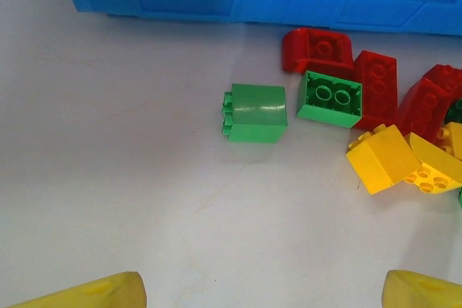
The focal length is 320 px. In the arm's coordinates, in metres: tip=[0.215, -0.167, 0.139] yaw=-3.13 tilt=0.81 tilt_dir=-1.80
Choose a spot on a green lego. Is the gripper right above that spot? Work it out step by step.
Green lego: pixel (256, 114)
Going straight down, the gripper lands at: (218, 284)
Offset right in the image ≈ 0.019 m
Offset up in the image ≈ 0.110 m
Image right, in the arm's axes = (cos(yaw), sin(yaw)) = (cos(-3.13), sin(-3.13)) = (-1.000, -0.012)
Image up, in the arm's axes = (-sin(yaw), cos(yaw)) = (0.012, -1.000)
Move = offset right × image right + offset up × image up = 0.019 × (-1.000, -0.012) + 0.110 × (0.012, -1.000) = (-0.018, -0.110) m
Goal = tip + move = (0.215, -0.167) + (-0.018, -0.110) = (0.197, -0.277) m
Length of the move = √((-0.018)² + (-0.110)²) = 0.111 m
Lined up (within 0.02 m)? 0.111 ≥ 0.02, so no
